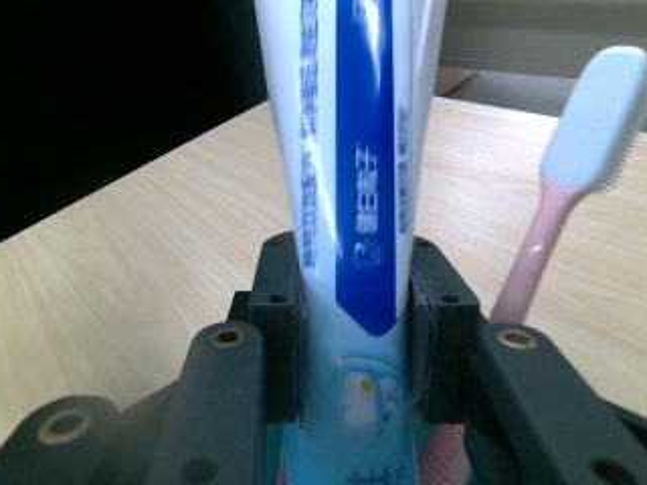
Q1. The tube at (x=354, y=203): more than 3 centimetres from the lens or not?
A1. yes

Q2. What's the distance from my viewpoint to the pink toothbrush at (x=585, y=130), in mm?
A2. Around 96 millimetres.

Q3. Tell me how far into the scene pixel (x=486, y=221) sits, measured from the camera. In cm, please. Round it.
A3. I'd estimate 29 centimetres.

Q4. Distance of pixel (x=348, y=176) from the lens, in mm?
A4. Maybe 74 millimetres.

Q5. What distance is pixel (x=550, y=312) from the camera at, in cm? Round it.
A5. Pixel (x=550, y=312) sits about 23 centimetres away.

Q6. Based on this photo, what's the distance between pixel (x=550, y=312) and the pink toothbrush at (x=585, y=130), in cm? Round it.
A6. The distance is about 16 centimetres.

